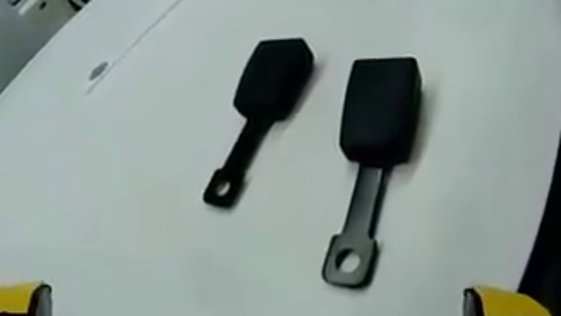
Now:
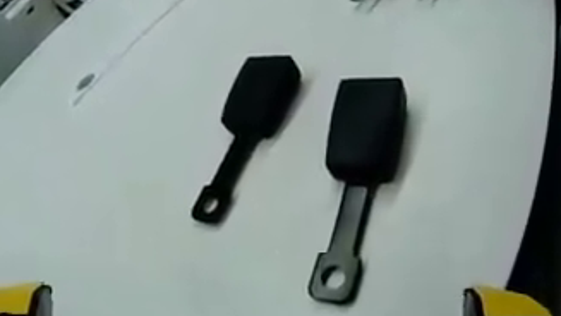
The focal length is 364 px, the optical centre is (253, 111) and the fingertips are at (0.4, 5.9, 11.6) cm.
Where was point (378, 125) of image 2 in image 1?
[392, 105]
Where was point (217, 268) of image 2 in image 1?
[228, 255]
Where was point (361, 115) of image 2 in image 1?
[375, 96]
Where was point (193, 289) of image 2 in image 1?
[203, 276]
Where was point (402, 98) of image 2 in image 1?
[416, 78]
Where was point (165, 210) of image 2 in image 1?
[175, 197]
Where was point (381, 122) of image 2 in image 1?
[396, 102]
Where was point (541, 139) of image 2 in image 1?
[558, 119]
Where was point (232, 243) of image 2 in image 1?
[244, 227]
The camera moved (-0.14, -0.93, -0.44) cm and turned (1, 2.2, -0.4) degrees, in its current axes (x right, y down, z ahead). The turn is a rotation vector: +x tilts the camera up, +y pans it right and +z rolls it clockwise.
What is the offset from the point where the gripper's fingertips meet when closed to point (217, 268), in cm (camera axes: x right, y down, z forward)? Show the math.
Same point in image 1: (228, 255)
Lens distortion: too large to triangulate
Estimated depth ≈ 24.1 cm
Right of the camera ≈ -2.6 cm
Down from the camera ≈ 11.2 cm
From the fingertips = (right, down, depth) − fingertips = (-2.6, 11.2, 24.1) − (0.4, 5.9, 11.6) = (-3.0, 5.3, 12.5) cm
Would closing now pinch that exact spot? no
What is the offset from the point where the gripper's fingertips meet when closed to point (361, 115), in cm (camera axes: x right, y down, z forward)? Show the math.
Same point in image 1: (375, 96)
Lens distortion: too large to triangulate
Estimated depth ≈ 24.3 cm
Right of the camera ≈ 7.4 cm
Down from the camera ≈ 0.3 cm
From the fingertips = (right, down, depth) − fingertips = (7.4, 0.3, 24.3) − (0.4, 5.9, 11.6) = (7.0, -5.6, 12.7) cm
Would closing now pinch that exact spot? no
